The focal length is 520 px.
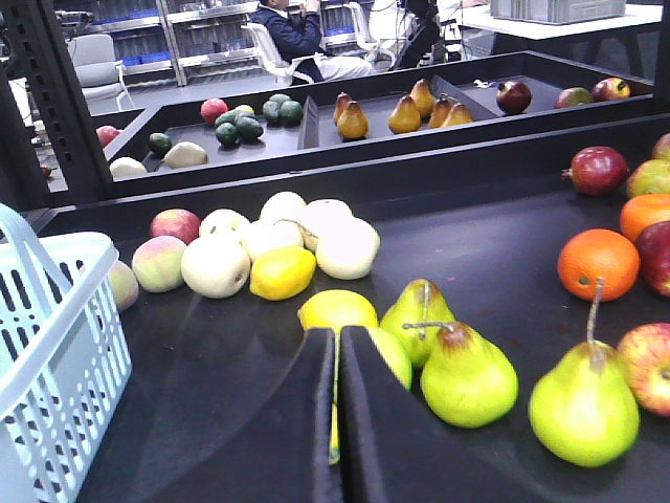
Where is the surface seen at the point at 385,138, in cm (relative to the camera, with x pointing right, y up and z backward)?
(9.9, 18.1, -97.6)

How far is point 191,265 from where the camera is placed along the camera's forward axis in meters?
0.647

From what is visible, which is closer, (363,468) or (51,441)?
(363,468)

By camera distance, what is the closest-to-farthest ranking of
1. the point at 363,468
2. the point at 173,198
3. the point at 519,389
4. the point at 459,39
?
the point at 363,468 → the point at 519,389 → the point at 173,198 → the point at 459,39

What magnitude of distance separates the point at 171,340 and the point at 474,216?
1.541 ft

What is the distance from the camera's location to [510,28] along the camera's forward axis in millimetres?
2252

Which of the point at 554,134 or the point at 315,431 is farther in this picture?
the point at 554,134

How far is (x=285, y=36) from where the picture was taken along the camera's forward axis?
3.102 meters

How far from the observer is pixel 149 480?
43.2 cm

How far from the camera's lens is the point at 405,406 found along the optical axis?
83 mm

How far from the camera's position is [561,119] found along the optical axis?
973mm

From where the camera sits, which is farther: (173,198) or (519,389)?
(173,198)

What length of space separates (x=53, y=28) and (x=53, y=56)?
0.045 meters

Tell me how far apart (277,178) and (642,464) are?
0.640 metres

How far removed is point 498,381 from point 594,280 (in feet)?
0.647

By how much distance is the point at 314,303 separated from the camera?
540mm

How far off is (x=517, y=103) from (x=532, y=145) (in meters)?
0.382

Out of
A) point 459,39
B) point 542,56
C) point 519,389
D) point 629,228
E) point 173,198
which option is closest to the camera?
point 519,389

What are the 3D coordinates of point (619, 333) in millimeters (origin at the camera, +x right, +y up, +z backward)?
(280, -97, -513)

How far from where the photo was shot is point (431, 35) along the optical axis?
247.1cm

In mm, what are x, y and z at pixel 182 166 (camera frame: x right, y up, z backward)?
(-323, 148, -1116)

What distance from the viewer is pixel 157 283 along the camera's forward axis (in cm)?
69.5

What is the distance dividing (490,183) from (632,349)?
0.524 metres
